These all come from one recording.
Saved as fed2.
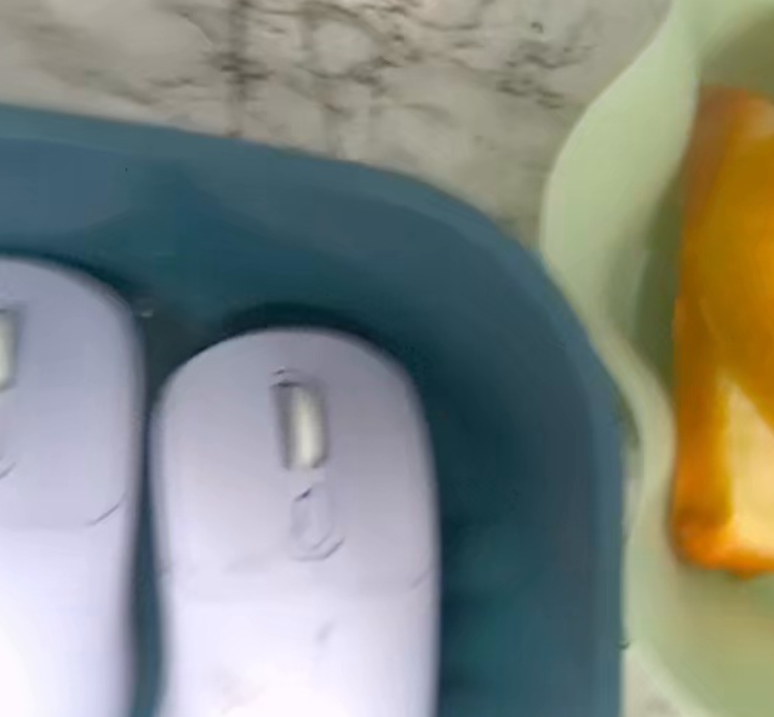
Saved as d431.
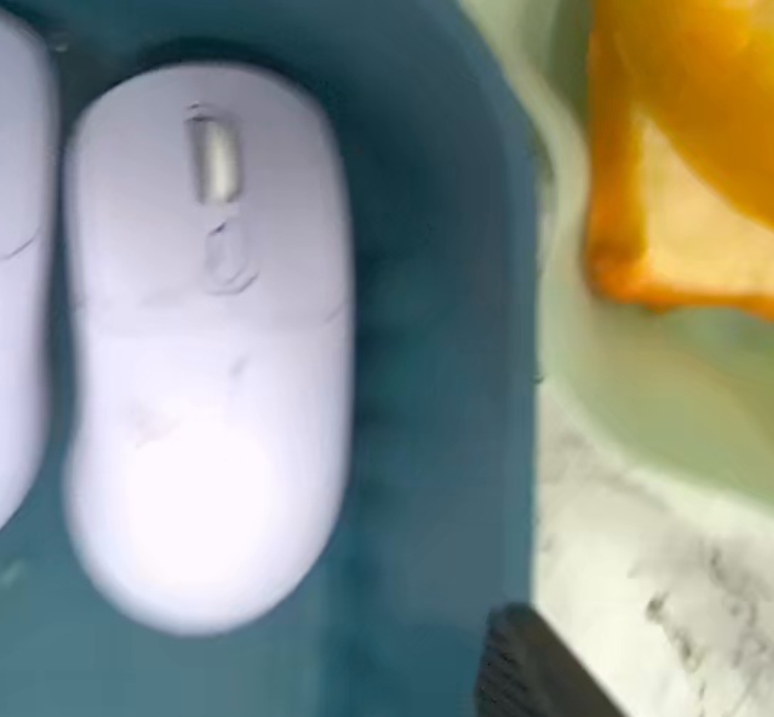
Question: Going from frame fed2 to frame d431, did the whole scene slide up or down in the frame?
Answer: up

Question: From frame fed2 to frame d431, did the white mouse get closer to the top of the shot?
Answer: yes

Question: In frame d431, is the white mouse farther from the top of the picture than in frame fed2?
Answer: no

